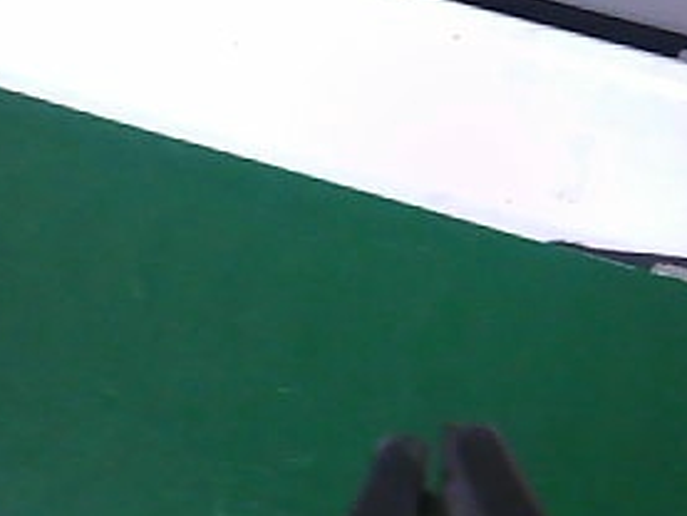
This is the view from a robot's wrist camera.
Let me know the depth of the spot at pixel (527, 115). Report lengths in millimeters. Leave out the unit.

534

camera to the spot at pixel (336, 480) distance pls
Report lengths in millimeters. Leave out the unit.

339

Which object lies further away from the lens, the spot at pixel (85, 341) or the spot at pixel (417, 445)?

spot at pixel (85, 341)

What's the depth to the spot at pixel (172, 375) (millimeters)? Leave out the unit.

359

